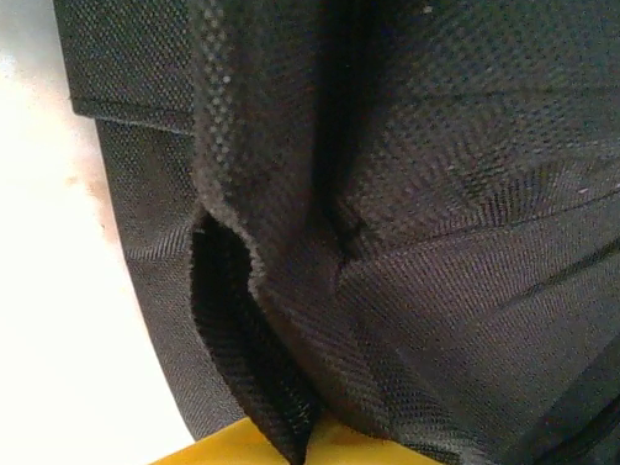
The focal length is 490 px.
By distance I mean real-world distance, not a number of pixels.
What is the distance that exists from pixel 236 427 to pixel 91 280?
0.356 ft

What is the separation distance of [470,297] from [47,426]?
159 millimetres

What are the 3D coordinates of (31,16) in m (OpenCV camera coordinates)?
(-0.077, -0.060, 0.134)

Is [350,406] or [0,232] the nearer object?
[350,406]

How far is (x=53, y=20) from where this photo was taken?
0.137 metres

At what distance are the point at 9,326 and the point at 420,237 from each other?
0.447 feet

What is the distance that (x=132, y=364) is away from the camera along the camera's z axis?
186mm

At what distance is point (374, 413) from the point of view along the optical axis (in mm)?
81

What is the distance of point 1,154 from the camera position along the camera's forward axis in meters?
0.140

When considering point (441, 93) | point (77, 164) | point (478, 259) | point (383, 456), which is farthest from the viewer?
point (77, 164)

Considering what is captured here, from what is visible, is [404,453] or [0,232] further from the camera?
[0,232]

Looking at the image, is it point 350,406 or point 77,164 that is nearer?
point 350,406

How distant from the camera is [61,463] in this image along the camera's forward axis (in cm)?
18.3

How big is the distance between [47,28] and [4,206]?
54 millimetres

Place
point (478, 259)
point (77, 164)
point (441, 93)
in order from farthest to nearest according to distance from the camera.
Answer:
point (77, 164) > point (478, 259) > point (441, 93)

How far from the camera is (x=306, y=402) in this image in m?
0.083

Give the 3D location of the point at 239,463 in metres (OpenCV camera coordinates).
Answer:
(-0.010, 0.034, 0.069)

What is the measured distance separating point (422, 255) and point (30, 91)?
0.392ft

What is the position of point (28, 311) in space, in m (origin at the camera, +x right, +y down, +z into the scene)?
(-0.095, 0.027, 0.158)

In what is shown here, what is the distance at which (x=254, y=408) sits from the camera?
0.253 ft

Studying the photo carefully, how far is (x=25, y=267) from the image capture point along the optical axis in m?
0.153

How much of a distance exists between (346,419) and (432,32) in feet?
0.236

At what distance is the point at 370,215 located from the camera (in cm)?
10.7
